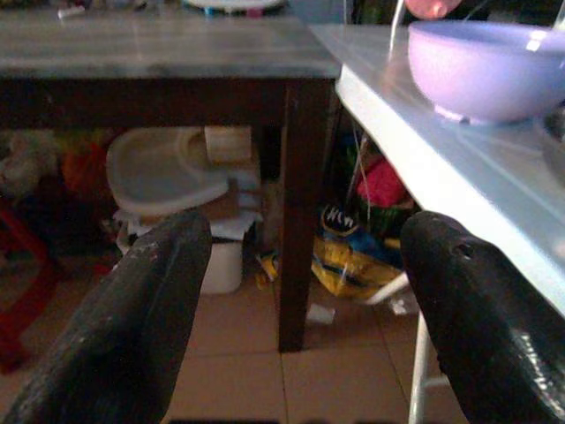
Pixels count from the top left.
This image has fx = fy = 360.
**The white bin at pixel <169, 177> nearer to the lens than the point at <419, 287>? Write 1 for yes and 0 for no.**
0

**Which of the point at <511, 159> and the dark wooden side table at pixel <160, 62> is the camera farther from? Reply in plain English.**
The dark wooden side table at pixel <160, 62> is deeper.

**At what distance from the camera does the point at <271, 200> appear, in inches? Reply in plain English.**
The camera is 39.1 in from the point at <271, 200>.

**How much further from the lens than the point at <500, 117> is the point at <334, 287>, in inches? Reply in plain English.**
24.8 in farther.

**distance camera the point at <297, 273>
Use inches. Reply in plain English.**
I'd say 28.6 in.

